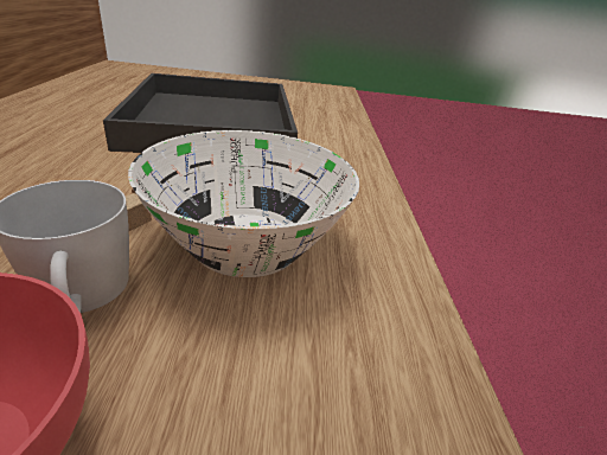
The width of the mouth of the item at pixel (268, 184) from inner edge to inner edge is 23 centimetres.
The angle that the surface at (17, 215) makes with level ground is 86 deg.
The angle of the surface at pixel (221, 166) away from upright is 29 deg.
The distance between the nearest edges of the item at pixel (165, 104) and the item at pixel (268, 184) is 15 centimetres.
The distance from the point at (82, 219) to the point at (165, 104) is 55 centimetres.
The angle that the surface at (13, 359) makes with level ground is 45 deg.
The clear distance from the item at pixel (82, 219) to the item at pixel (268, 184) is 1 centimetre.
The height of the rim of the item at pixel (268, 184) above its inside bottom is 10 centimetres.
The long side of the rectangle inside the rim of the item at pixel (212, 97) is 35 centimetres.
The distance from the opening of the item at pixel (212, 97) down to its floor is 4 centimetres.
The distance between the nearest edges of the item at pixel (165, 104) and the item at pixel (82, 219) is 28 centimetres.
